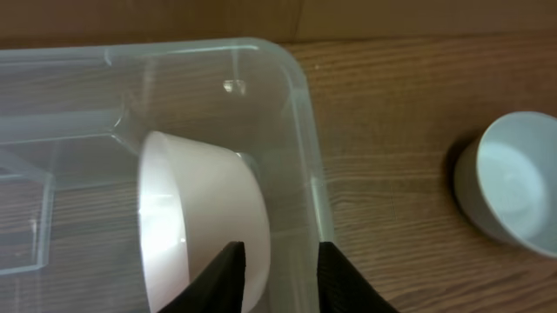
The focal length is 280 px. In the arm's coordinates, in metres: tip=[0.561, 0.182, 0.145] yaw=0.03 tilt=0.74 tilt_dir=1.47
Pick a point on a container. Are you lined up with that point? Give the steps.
Container: at (213, 91)
Where the gripper would land if it went straight down: (255, 250)
Offset right in the picture ≈ -0.030 m
Offset up in the picture ≈ 0.086 m
Picture right, in the arm's axes = (cos(yaw), sin(yaw)) = (cos(0.03), sin(0.03)) = (1.000, 0.030)
Picture up, in the arm's axes = (-sin(yaw), cos(yaw)) = (-0.030, 1.000)
Move = offset right * picture right + offset up * picture up = -0.030 * (1.000, 0.030) + 0.086 * (-0.030, 1.000) = (-0.033, 0.085) m
Target = tip + move = (0.561, 0.182) + (-0.033, 0.085) = (0.528, 0.267) m
Length of the move = sqrt((-0.033)^2 + 0.085^2) = 0.091 m
Lined up (within 0.02 m)? 0.091 >= 0.02, so no
